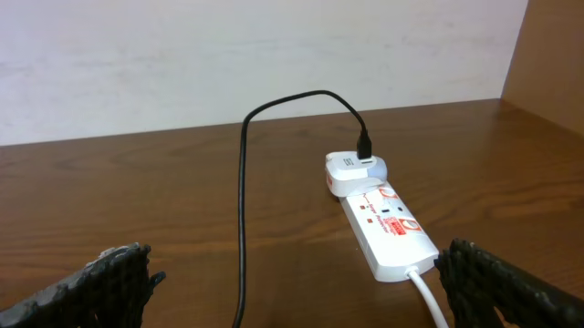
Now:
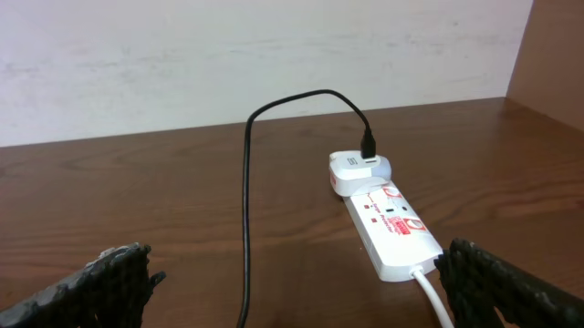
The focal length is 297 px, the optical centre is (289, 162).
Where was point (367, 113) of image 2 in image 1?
[363, 114]
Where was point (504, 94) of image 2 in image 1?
[499, 95]
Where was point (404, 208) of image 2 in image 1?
[400, 208]
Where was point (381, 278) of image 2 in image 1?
[377, 278]
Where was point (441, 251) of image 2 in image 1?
[437, 252]
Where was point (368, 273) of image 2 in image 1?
[363, 273]
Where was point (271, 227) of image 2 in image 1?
[267, 227]
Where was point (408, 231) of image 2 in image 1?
[403, 232]
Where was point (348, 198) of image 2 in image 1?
[344, 198]
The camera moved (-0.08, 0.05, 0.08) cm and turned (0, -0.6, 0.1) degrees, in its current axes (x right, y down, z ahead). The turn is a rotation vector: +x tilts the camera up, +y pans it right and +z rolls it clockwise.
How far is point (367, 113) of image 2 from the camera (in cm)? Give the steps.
Same point in image 1: (363, 114)
Lens distortion: small
Corrected for the turn = (363, 114) rotated by (0, 0.6, -0.1) degrees = (366, 114)
Shift in x = 366 - 367 = -1 px, too small to triangulate
Depth by eye ≈ 62.1 cm
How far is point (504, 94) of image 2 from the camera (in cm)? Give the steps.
Same point in image 1: (499, 95)
Lens distortion: small
Corrected for the turn = (499, 95) rotated by (0, 0.6, -0.1) degrees = (504, 94)
Shift in x = 504 - 504 = 0 px, too small to triangulate
Depth by eye ≈ 66.3 cm
